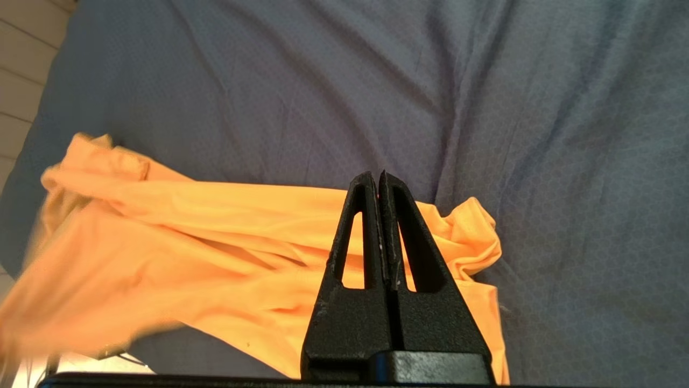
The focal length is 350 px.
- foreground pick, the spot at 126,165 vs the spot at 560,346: The spot at 560,346
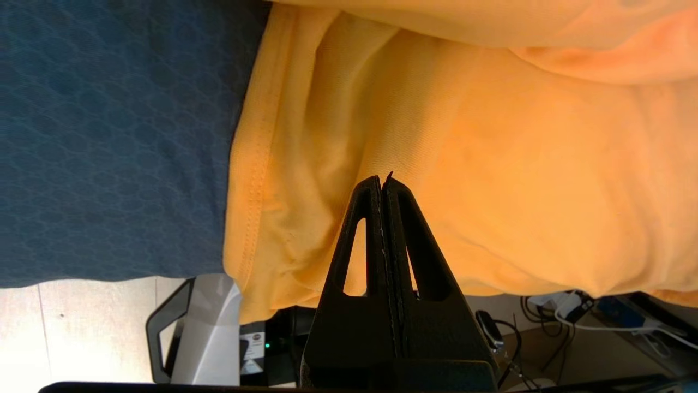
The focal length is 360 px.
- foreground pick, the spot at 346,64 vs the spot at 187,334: The spot at 346,64
